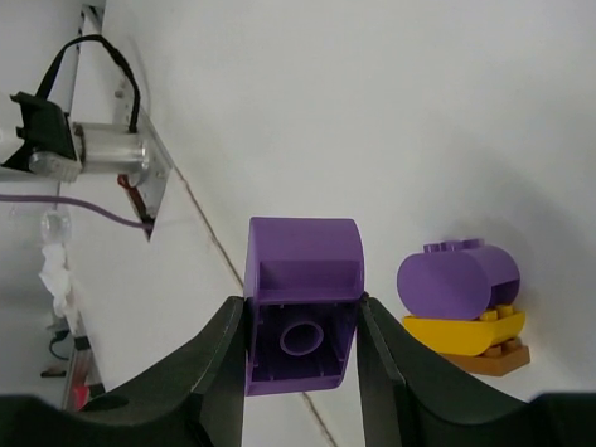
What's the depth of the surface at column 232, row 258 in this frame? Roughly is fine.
It's about 51 centimeters away.
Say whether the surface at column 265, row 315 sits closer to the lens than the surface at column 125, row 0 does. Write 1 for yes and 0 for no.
1
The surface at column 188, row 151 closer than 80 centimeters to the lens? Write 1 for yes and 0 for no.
1
